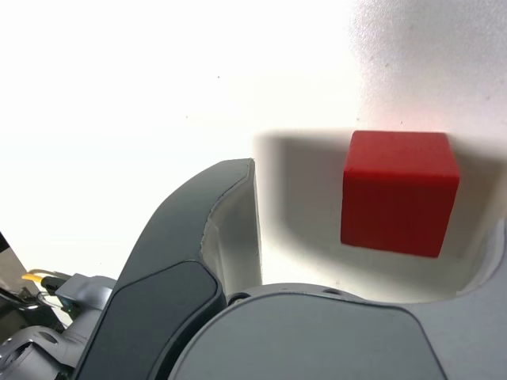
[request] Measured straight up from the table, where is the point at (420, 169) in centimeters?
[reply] 3.7
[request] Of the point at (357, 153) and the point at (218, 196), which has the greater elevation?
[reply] point at (218, 196)
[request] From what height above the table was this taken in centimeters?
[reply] 15.1
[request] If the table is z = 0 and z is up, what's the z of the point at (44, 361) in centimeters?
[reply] 8.8
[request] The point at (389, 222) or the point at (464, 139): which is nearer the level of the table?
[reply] point at (464, 139)
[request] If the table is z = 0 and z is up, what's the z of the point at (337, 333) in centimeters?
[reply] 11.7
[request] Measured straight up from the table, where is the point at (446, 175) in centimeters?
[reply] 4.0
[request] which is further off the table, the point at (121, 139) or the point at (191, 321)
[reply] point at (191, 321)
